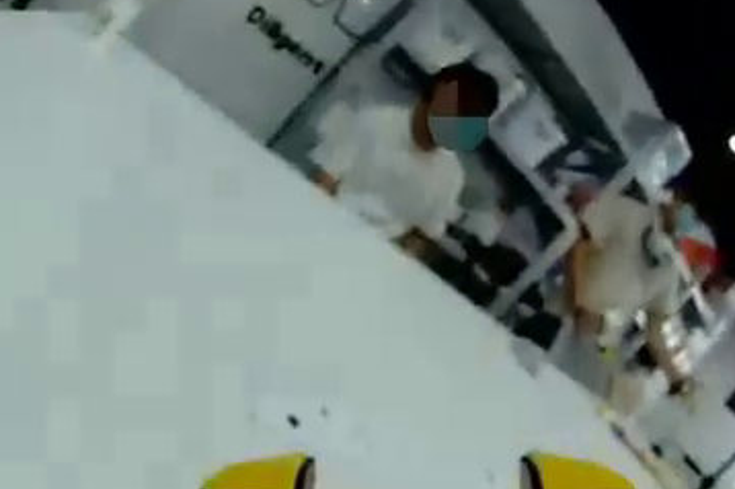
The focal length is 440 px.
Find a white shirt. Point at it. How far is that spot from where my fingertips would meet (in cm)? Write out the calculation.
Where the fingertips would meet: pixel (410, 436), depth ~ 12.4 cm
White shirt: pixel (401, 187), depth ~ 140.6 cm
Forward = object depth - fingertip depth = 140.6 - 12.4 = 128.2 cm
Right of the fingertips ~ -5.5 cm
Down from the fingertips ~ -31.0 cm
Total distance = sqrt(forward**2 + right**2 + down**2) = sqrt(128.2**2 + (-5.5)**2 + (-31.0)**2) = 132.0 cm
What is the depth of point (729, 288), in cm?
412.2
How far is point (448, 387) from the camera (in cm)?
53.1
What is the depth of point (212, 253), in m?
0.35
